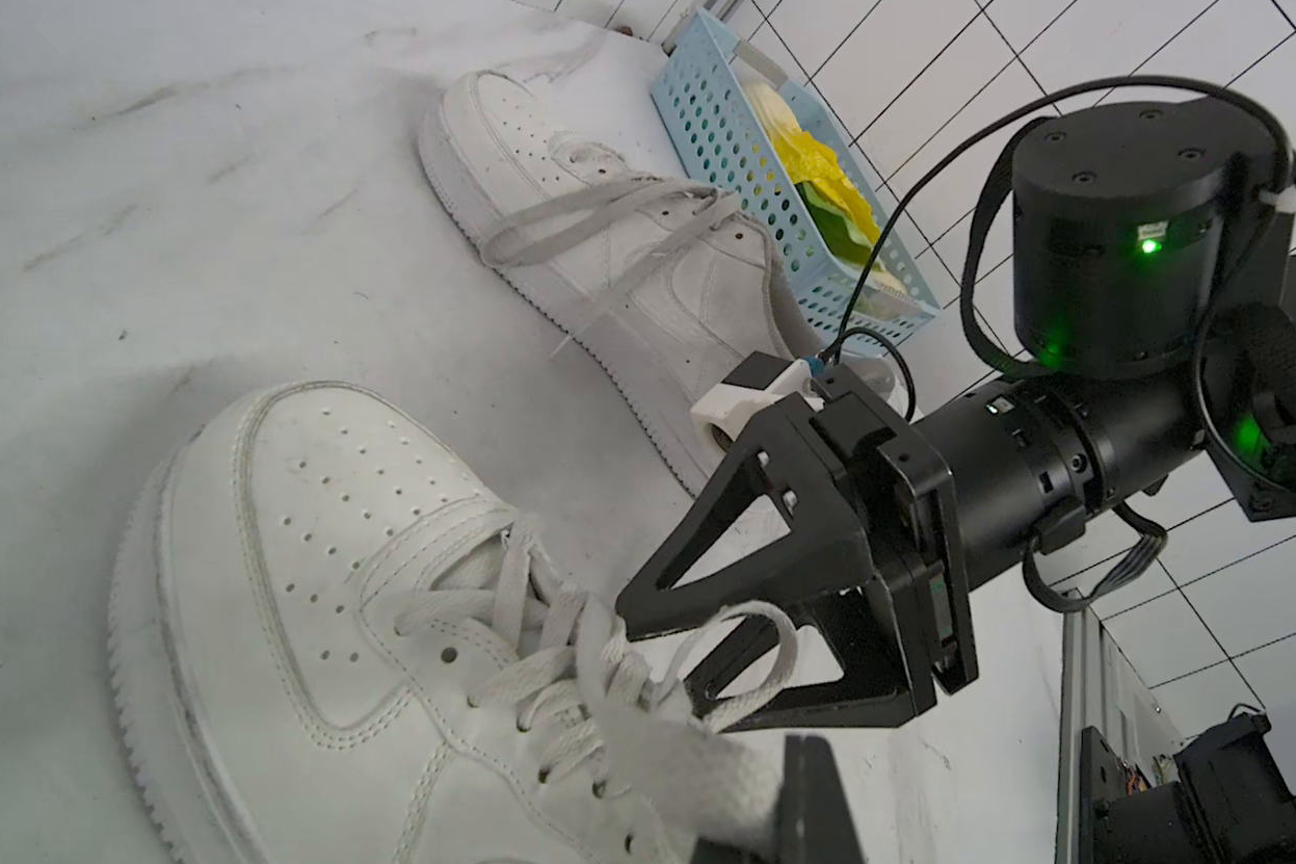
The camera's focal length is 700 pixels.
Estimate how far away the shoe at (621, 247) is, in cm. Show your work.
Physical span ≈ 10.0 cm
Edge pixels: (545, 314), (695, 182)
Apparent span = √((695 − 545)² + (314 − 182)²) = 200 px
Distance = focal length × physical span ÷ apparent span = 700 × 10.0 ÷ 200 = 35.0 cm
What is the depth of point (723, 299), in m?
0.34
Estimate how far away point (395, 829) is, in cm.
15.4
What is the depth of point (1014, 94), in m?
0.66
